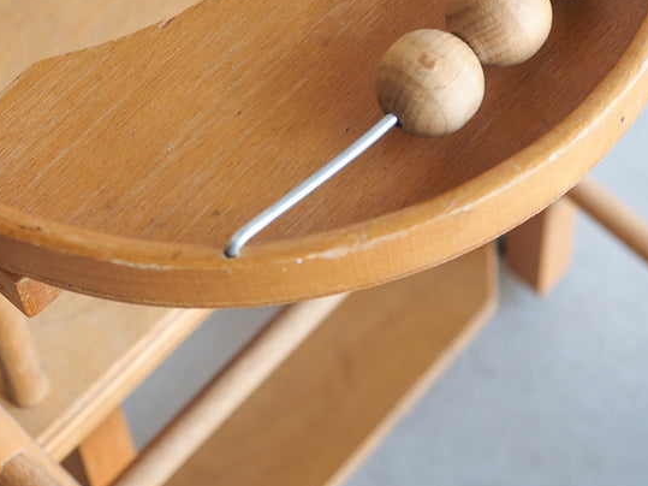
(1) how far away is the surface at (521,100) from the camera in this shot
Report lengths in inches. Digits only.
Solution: 30.9
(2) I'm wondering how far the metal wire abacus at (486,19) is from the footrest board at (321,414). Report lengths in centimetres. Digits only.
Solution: 55.2
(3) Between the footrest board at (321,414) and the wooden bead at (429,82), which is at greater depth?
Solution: footrest board
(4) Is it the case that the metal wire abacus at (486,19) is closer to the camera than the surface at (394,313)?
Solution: yes
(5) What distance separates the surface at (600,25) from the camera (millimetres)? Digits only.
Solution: 796
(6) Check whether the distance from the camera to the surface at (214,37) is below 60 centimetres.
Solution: no
